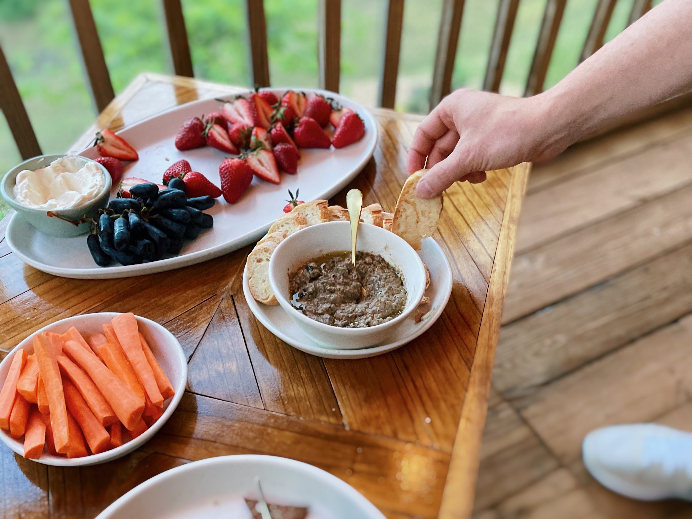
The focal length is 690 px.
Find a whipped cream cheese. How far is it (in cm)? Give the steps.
Pixel: (59, 184)
Endpoints: (12, 193), (104, 176)
Span in pixels = sqrt((104 - 12)**2 + (193 - 176)**2) = 94 px
True span ~ 9.0 cm
Distance from the camera = focal length * true span / span in pixels = 690 * 9.0 / 94 = 66.1 cm
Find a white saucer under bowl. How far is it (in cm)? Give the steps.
Pixel: (401, 333)
Endpoints: (268, 329), (450, 292)
Span in pixels = sqrt((450 - 268)**2 + (329 - 292)**2) = 186 px
True span ~ 15.5 cm
Distance from the camera = focal length * true span / span in pixels = 690 * 15.5 / 186 = 57.5 cm
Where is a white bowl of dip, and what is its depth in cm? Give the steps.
Pixel: (341, 242)
Endpoints: (269, 267), (424, 289)
Span in pixels = sqrt((424 - 269)**2 + (289 - 267)**2) = 157 px
True span ~ 13.0 cm
Distance from the camera = focal length * true span / span in pixels = 690 * 13.0 / 157 = 57.1 cm
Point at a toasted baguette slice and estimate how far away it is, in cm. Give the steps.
Pixel: (415, 213)
Endpoints: (414, 248), (419, 169)
Span in pixels = sqrt((419 - 414)**2 + (248 - 169)**2) = 79 px
True span ~ 7.1 cm
Distance from the camera = focal length * true span / span in pixels = 690 * 7.1 / 79 = 62.0 cm
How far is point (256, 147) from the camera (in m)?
0.77
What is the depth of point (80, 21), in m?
0.94
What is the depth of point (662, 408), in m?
0.71
